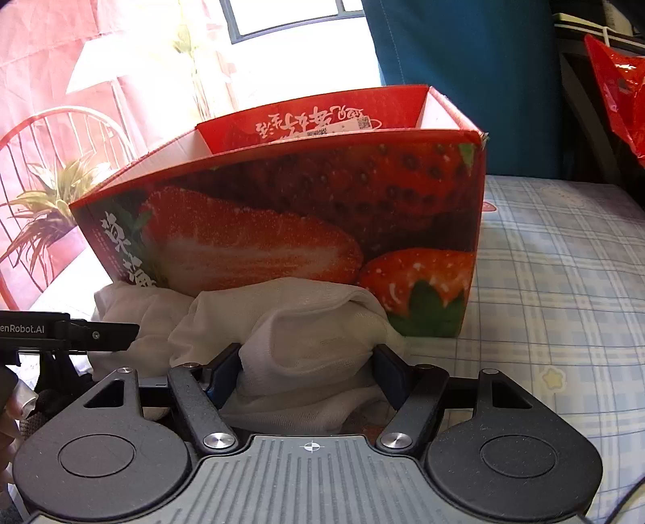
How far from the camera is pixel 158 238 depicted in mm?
188

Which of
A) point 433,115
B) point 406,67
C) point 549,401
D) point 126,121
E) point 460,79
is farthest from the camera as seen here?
point 126,121

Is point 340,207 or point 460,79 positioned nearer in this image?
point 340,207

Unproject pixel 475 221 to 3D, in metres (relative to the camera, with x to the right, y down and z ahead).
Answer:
(0.077, -0.028, 0.121)

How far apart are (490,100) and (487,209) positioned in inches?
6.73

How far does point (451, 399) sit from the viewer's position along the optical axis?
0.080m

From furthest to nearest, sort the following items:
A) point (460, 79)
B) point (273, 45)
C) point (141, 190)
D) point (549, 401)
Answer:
point (273, 45), point (460, 79), point (141, 190), point (549, 401)

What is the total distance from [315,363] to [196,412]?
54mm

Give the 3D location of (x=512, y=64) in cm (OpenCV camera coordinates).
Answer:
(26.0, -27.6, 23.6)

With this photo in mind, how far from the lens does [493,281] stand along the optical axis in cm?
20.3

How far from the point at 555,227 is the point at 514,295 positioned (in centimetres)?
13.1

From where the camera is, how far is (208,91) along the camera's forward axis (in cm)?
72.6

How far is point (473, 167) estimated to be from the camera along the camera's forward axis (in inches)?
4.10

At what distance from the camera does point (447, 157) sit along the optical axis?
0.105m

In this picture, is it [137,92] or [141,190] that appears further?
[137,92]

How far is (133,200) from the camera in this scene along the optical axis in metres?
0.170

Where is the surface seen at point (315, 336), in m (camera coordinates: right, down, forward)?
(0.003, 0.021, 0.119)

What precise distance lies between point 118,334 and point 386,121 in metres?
0.319

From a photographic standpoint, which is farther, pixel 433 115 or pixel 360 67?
pixel 360 67

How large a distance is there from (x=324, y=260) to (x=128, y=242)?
0.154 m

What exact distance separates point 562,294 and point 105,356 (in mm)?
332

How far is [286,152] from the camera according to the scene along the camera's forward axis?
0.124 meters

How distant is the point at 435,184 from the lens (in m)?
0.115
